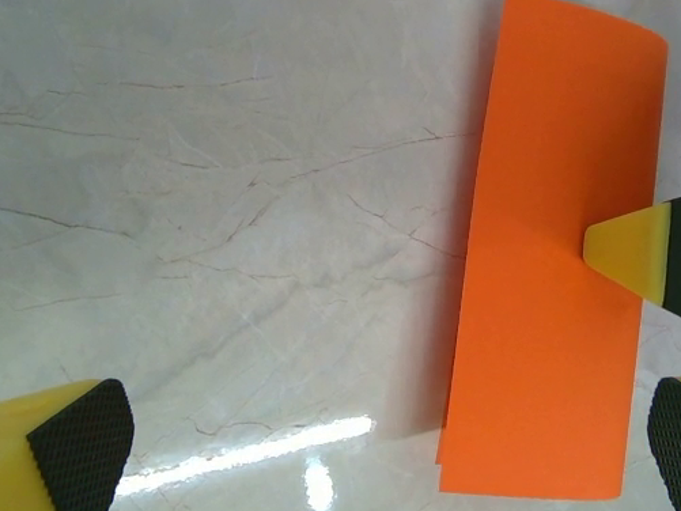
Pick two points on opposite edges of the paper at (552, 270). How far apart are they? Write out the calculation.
Real size ≈ 20.0 cm
Edge pixels: (527, 497), (583, 6)
Size in pixels = √((583 − 527)² + (497 − 6)²) = 494 px
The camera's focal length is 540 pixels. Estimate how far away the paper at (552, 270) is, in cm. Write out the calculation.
Distance from the camera = focal length × real size / size in pixels = 540 × 20.0 / 494 = 21.9 cm
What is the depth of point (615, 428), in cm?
21.5
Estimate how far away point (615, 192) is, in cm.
22.5
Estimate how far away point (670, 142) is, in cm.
30.2
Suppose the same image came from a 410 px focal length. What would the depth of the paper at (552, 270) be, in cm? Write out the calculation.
Distance from the camera = focal length × real size / size in pixels = 410 × 20.0 / 494 = 16.6 cm
